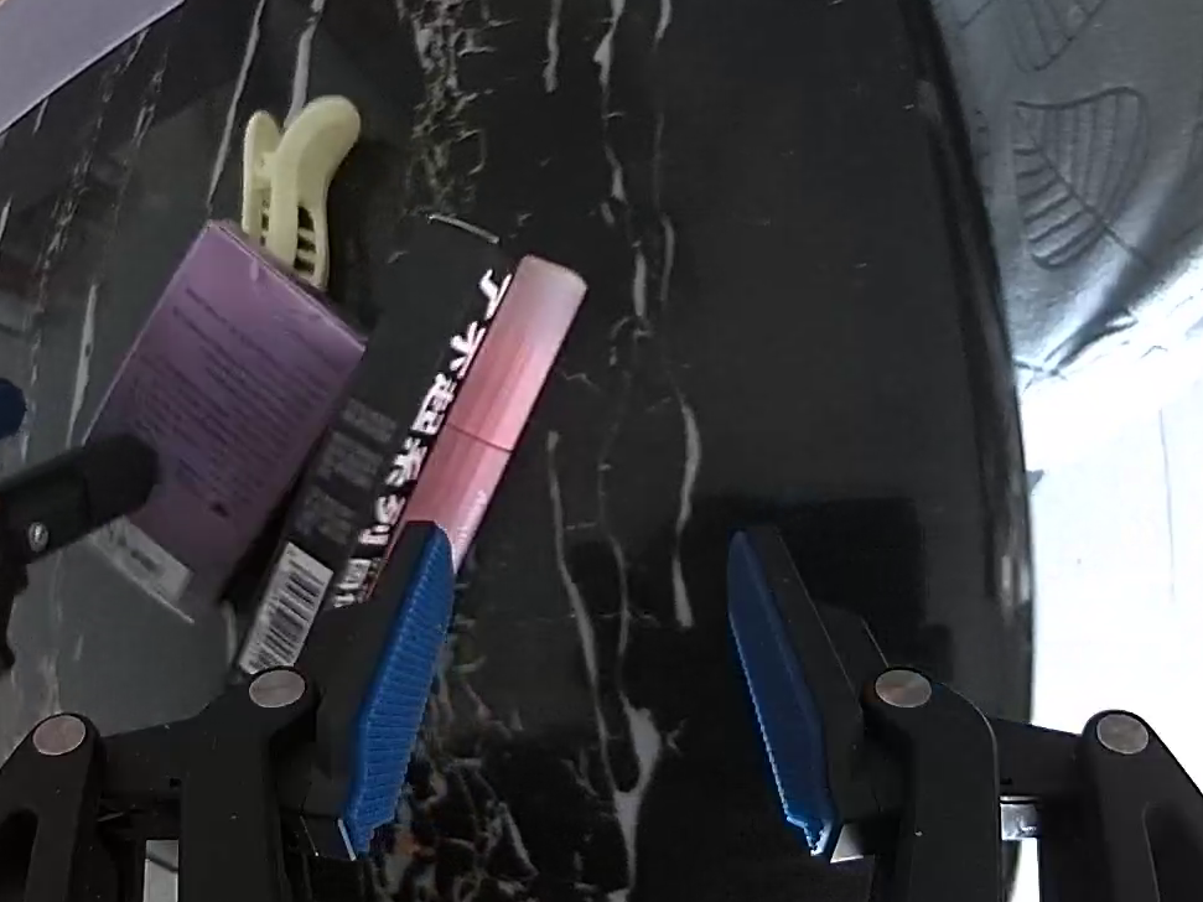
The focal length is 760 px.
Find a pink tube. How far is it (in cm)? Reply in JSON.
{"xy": [499, 399], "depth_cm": 15.8}
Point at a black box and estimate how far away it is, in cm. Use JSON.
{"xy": [406, 436], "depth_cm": 14.8}
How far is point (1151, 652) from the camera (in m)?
0.66
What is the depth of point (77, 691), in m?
0.19
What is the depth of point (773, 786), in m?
0.13
